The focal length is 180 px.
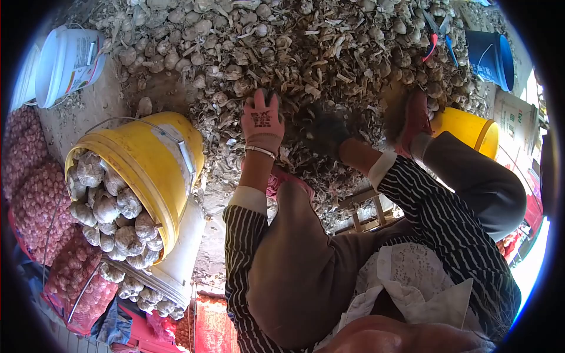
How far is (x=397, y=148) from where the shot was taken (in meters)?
0.497

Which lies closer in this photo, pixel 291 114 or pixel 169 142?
pixel 169 142

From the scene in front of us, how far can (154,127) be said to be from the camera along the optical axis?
0.989 feet

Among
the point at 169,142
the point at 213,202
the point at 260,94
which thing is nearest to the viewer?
the point at 169,142

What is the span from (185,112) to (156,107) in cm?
10.7

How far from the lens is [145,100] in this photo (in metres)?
0.387

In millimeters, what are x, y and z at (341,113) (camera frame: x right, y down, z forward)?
(179, -177, 480)

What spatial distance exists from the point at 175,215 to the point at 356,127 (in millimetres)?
510

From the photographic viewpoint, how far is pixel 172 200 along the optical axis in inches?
10.81

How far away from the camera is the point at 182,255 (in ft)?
1.434

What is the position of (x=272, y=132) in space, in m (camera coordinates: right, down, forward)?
(-0.014, -0.089, 0.374)

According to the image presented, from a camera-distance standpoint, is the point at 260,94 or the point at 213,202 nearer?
the point at 260,94

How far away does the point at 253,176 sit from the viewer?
0.365 meters

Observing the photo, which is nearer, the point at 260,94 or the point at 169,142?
the point at 169,142

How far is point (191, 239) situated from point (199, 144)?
308 millimetres

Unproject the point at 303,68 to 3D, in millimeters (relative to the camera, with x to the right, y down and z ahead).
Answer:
(62, -271, 402)

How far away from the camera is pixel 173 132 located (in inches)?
13.67

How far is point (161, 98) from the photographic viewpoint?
1.377 feet

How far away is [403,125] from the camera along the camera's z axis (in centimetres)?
48.6

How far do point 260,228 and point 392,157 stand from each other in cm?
29.9

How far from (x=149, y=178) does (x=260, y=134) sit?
0.773 feet

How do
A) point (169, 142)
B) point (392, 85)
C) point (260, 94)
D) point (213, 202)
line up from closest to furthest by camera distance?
point (169, 142) → point (260, 94) → point (392, 85) → point (213, 202)

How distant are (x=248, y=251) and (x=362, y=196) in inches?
19.51
